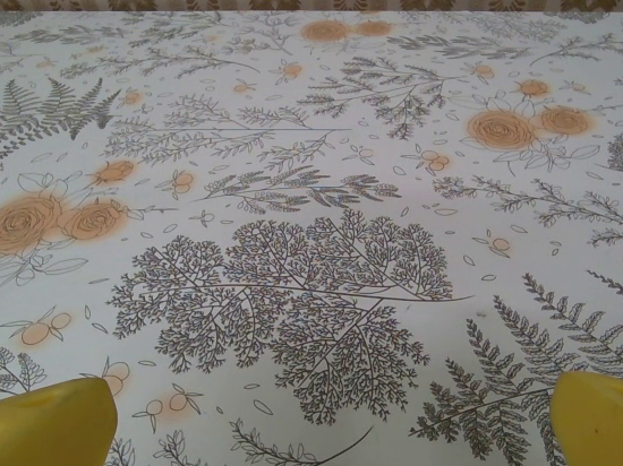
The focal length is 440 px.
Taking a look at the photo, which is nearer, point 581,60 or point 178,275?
point 178,275

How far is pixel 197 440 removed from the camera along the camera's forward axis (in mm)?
163

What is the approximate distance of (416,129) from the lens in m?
0.273

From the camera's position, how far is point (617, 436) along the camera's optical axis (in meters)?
0.073

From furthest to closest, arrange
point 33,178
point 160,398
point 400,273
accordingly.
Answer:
1. point 33,178
2. point 400,273
3. point 160,398

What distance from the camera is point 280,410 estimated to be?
0.168m

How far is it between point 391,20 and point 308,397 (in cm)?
32.5

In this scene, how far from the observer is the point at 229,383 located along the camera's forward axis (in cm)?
17.6

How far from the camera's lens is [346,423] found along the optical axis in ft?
0.533

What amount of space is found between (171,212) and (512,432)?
0.624 feet

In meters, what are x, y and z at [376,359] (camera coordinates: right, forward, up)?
(0.026, 0.178, -0.051)

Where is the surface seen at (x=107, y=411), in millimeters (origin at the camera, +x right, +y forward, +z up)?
(-43, 93, -37)

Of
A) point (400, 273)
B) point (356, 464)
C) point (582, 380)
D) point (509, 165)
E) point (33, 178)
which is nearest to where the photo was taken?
point (582, 380)

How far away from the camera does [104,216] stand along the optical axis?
0.243 meters

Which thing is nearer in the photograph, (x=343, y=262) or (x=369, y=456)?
(x=369, y=456)

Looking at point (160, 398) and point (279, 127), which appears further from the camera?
point (279, 127)

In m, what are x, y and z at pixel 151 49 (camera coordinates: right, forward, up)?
(-0.133, 0.369, 0.153)

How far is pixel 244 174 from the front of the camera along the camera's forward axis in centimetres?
25.7

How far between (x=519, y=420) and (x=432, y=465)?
37 millimetres

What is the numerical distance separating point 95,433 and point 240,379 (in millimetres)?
91

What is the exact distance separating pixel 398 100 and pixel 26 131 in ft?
0.826

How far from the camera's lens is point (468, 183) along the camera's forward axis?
23.9 cm

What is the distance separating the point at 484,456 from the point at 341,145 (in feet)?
0.592
